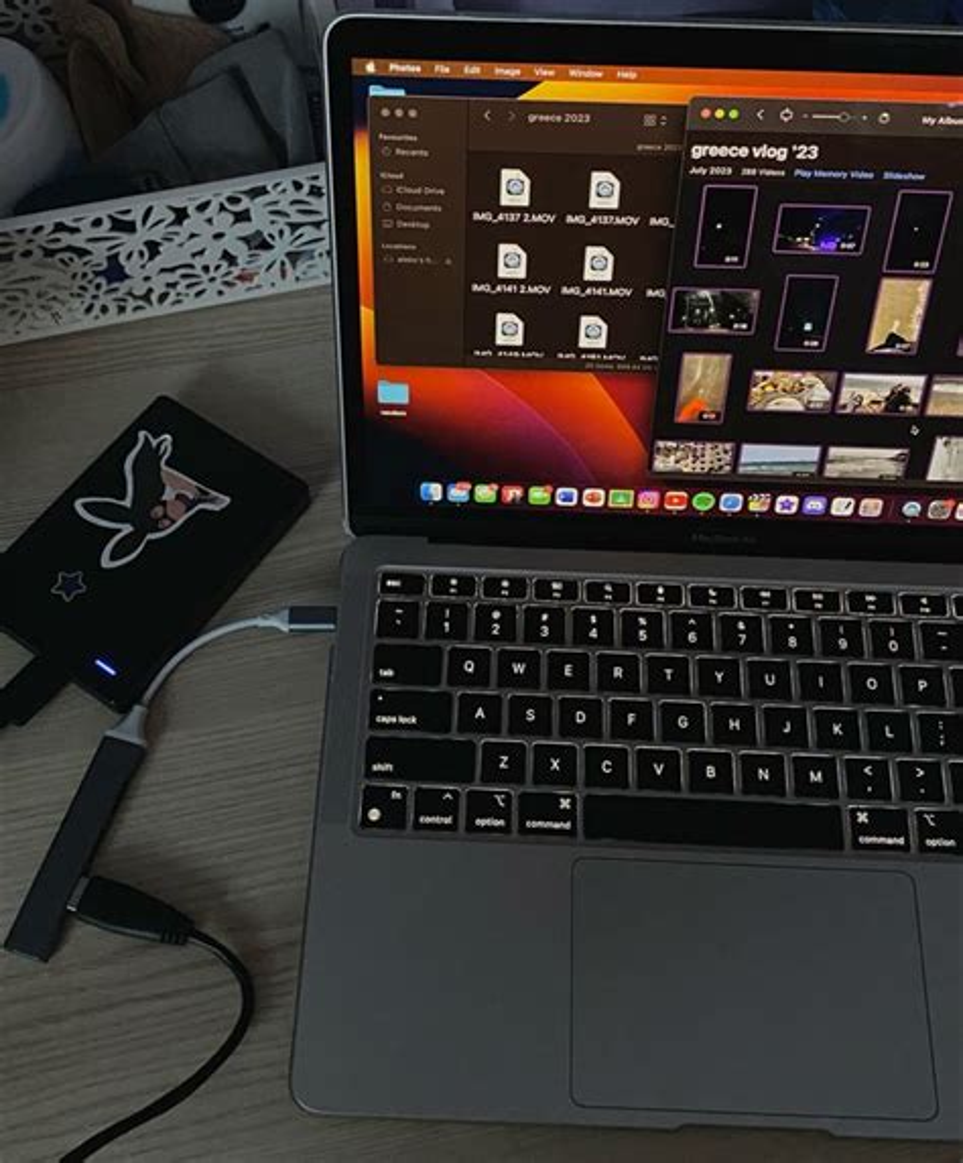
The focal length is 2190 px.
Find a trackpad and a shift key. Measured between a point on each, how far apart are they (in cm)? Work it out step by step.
Trackpad: pixel (750, 991), depth ≈ 74.0 cm
Shift key: pixel (421, 759), depth ≈ 77.8 cm
Offset across the image ≈ 13.5 cm
Depth offset = 77.8 - 74.0 = 3.8 cm
Straight-line distance = √(offset across the image² + depth offset²) = √(13.5² + 3.8²) = 14.0 cm
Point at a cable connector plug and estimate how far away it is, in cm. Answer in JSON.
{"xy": [129, 911], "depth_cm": 76.4}
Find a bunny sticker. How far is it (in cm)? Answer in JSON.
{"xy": [147, 501], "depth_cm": 86.1}
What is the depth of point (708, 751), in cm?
77.9
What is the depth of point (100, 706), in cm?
82.0
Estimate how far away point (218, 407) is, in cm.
90.4
